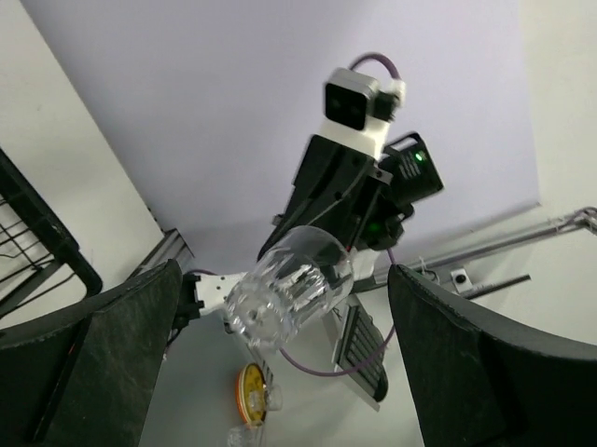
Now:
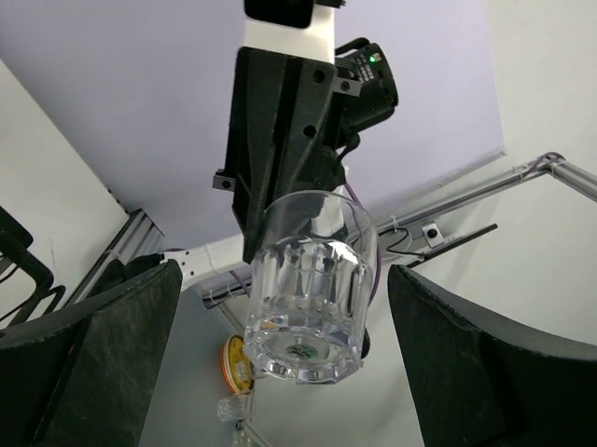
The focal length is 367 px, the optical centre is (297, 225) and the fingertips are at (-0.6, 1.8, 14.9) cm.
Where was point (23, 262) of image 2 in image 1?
[80, 269]
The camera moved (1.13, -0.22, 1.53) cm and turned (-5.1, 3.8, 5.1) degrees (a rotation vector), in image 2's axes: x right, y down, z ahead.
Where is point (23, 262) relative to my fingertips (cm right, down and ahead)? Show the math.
Same point in image 1: (80, 269)
Lens distortion: small
Corrected for the turn = (80, 269) rotated by (5.1, -3.8, -5.1) degrees = (52, 258)
Parallax in x = 52 - 23 = 29 px
Pixels from centre = 52 - 297 = -245 px
Depth = (focal length * move right - pixels from centre * move ahead) / parallax = (367 * 1.13 - (-245) * 1.53) / 29 = (414.71 - (-374.85)) / 29 = 789.56 / 29 = 27.2 cm
Right of the camera ≈ -20.6 cm
Down from the camera ≈ 2.7 cm
Offset = (right, down, depth) - fingertips = (-20.6, 2.7, 27.2) - (-0.6, 1.8, 14.9) = (-20.0, 0.9, 12.3) cm
Is that point where the fingertips would close? no
